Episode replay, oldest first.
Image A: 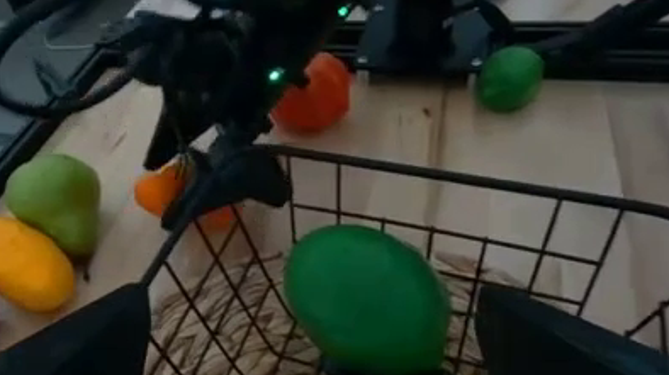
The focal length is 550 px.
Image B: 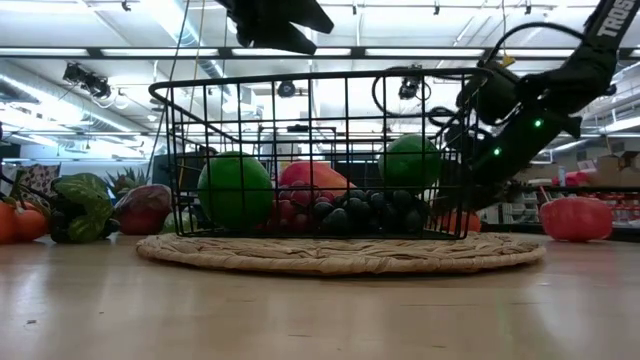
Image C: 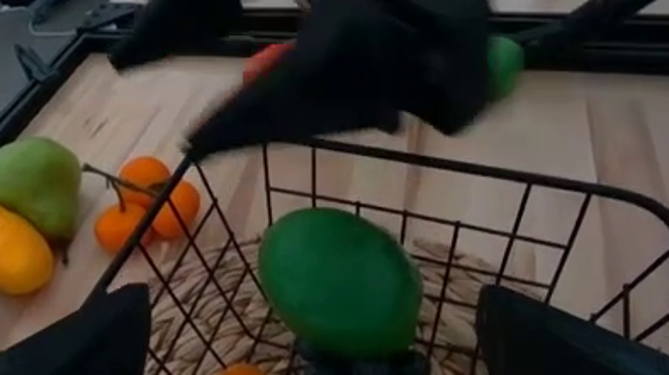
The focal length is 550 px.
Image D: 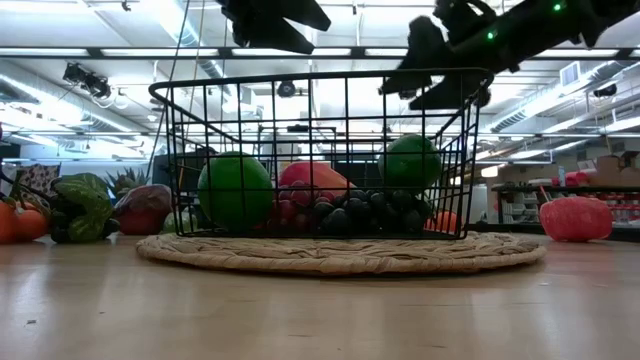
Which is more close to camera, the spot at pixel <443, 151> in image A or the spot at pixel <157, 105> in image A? spot at pixel <443, 151> in image A
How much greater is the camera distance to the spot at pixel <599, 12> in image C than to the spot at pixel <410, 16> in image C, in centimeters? 33.4
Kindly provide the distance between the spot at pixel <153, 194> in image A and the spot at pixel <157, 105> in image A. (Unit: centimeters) 17.6
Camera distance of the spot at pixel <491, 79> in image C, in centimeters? 19.0
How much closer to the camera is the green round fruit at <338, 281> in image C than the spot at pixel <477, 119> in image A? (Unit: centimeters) 29.0
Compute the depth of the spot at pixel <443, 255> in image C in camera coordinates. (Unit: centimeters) 39.1
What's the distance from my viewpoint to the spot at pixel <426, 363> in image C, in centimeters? 28.9
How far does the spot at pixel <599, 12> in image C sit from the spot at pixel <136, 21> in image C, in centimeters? 41.9
